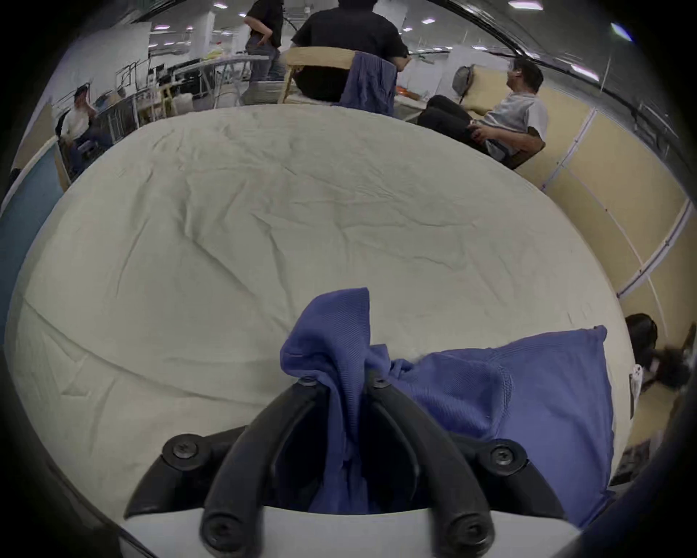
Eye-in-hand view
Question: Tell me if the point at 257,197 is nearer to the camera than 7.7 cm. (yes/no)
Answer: No.

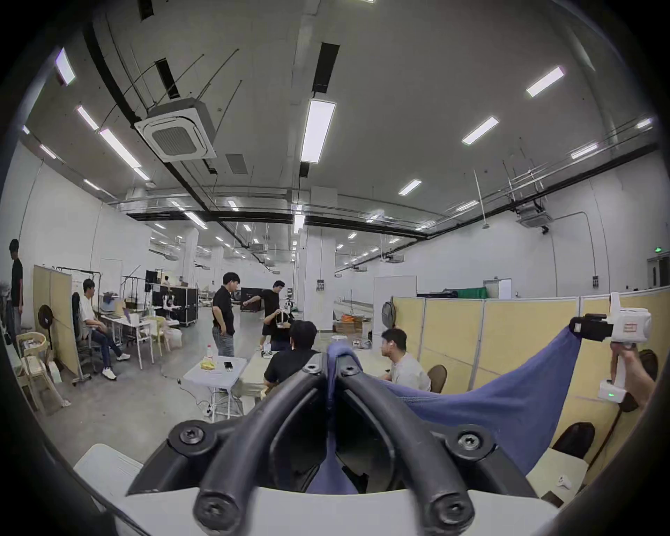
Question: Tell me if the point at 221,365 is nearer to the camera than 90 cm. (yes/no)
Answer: No.

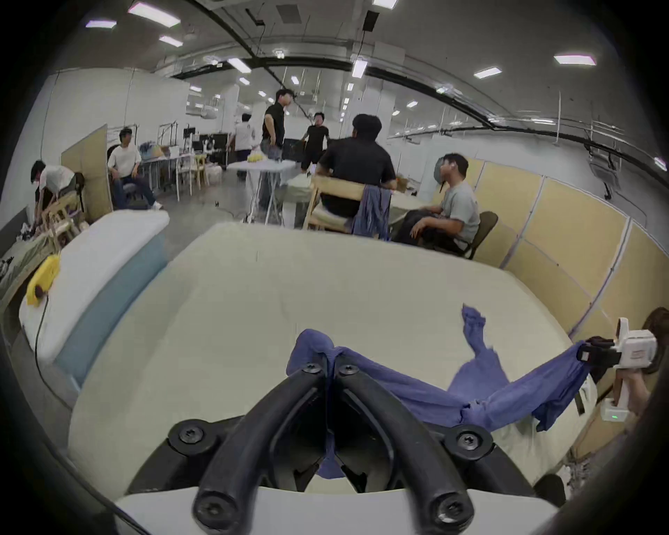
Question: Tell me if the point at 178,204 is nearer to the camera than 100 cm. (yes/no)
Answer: No.

